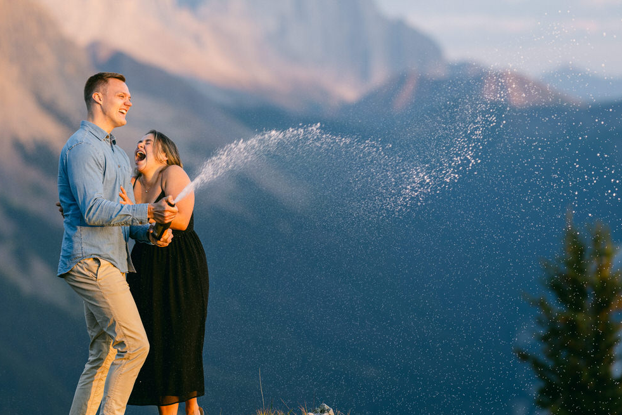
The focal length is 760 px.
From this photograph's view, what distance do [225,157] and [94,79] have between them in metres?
2.19

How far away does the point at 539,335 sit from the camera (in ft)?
90.7

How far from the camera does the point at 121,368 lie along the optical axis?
262 inches

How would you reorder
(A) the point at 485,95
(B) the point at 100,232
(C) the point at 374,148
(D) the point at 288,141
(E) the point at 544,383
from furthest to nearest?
1. (E) the point at 544,383
2. (A) the point at 485,95
3. (C) the point at 374,148
4. (D) the point at 288,141
5. (B) the point at 100,232

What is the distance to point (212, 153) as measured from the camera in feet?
30.3

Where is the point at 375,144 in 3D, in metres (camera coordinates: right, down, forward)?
(1.07, -1.03, 12.63)

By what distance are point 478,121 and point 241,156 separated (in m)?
8.53

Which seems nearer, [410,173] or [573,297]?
[410,173]

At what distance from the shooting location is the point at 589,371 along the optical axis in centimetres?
2700

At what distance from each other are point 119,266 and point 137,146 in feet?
4.53

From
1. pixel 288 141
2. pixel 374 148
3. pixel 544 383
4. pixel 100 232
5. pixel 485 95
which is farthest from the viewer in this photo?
pixel 544 383

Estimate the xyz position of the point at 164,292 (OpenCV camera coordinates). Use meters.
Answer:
(-1.45, 0.84, 7.39)

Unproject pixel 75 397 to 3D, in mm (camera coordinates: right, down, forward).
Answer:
(-2249, 1814, 7105)

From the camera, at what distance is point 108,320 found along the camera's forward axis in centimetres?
663

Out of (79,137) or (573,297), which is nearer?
(79,137)

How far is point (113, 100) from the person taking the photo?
695 cm

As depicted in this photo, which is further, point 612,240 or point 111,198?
point 612,240

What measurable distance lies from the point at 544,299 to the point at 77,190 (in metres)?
24.1

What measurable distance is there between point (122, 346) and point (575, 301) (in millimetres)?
24294

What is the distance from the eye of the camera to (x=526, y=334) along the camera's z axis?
97.8ft

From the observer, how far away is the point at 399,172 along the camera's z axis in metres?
14.0

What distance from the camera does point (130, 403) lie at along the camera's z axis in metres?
6.71

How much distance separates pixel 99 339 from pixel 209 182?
2.35m
